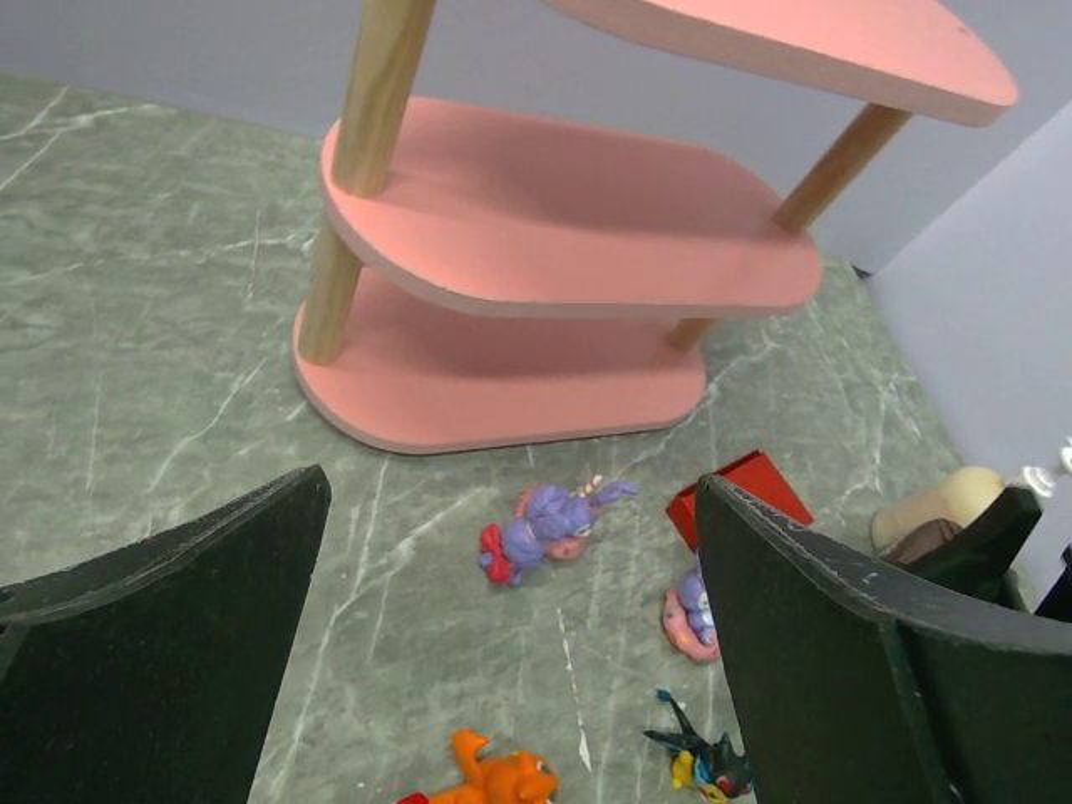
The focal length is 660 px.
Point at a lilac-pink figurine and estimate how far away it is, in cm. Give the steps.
Position in the image: (553, 523)
Endpoints: (527, 493), (580, 551)
Span in pixels = √((580 − 527)² + (551 − 493)²) = 79 px
Real span ≈ 5.9 cm
Distance from the camera = focal length × real span ÷ span in pixels = 660 × 5.9 ÷ 79 = 49.3 cm
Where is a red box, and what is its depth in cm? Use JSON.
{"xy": [754, 473], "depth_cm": 61.0}
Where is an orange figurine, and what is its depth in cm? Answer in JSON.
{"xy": [520, 778], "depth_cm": 36.2}
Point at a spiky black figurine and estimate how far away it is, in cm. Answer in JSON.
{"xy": [709, 769], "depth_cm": 43.6}
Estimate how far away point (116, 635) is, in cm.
7.6
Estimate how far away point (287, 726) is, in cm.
38.1
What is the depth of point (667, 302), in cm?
42.1
